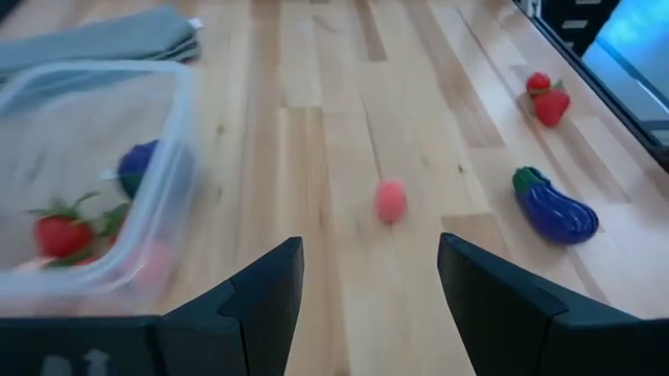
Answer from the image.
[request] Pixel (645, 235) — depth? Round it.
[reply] About 28 centimetres.
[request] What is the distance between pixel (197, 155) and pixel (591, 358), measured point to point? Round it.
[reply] roughly 32 centimetres
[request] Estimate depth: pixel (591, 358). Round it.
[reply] I'd say 5 centimetres.
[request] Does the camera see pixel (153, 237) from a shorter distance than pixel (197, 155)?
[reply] Yes.
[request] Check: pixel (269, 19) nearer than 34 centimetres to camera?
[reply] No.
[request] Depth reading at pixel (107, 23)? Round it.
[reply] Roughly 42 centimetres from the viewpoint.
